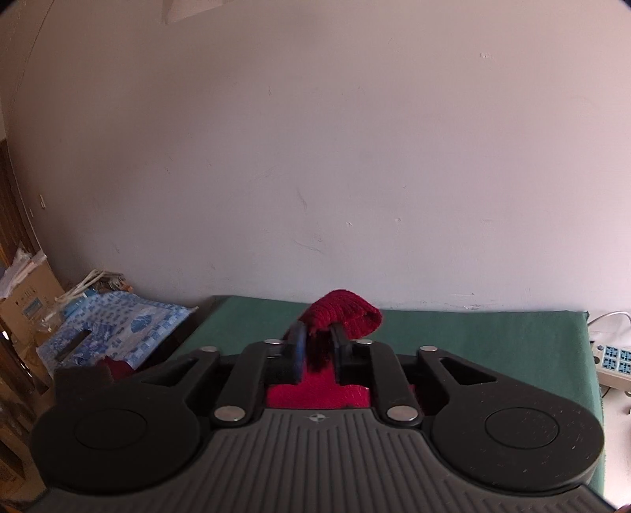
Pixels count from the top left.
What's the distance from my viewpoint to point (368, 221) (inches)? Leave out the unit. 18.8
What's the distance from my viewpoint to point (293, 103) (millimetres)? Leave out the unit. 415
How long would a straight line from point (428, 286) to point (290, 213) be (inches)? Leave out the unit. 11.0
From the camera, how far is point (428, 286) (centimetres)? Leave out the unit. 49.4
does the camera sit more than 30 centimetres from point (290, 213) yes
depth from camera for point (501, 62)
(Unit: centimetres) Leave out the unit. 26.1
